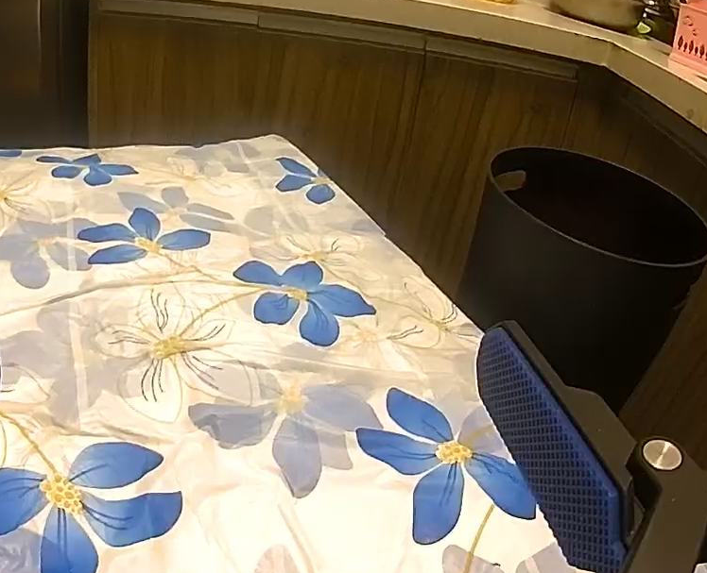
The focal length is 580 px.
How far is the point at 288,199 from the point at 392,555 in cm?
37.8

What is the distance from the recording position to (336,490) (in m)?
0.293

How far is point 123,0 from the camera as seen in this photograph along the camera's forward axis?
0.881 m

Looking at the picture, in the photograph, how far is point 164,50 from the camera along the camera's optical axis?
938 millimetres

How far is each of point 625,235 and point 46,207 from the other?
0.570m

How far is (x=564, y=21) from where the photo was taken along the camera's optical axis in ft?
3.648

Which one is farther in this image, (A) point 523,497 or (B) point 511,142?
(B) point 511,142

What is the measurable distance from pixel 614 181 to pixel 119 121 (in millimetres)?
873

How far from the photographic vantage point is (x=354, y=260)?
48.6 centimetres

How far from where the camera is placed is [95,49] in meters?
0.931

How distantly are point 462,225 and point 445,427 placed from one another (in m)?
0.841

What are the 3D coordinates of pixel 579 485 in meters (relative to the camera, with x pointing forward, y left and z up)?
(0.083, -0.036, -0.032)

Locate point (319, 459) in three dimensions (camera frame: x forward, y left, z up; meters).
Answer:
(0.305, 0.015, -0.093)

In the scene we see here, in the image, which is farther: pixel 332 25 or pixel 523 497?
pixel 332 25

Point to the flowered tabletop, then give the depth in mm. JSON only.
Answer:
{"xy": [91, 312], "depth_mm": 345}

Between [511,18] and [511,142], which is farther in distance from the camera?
[511,142]

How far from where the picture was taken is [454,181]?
1.090 m

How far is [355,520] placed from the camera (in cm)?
28.1
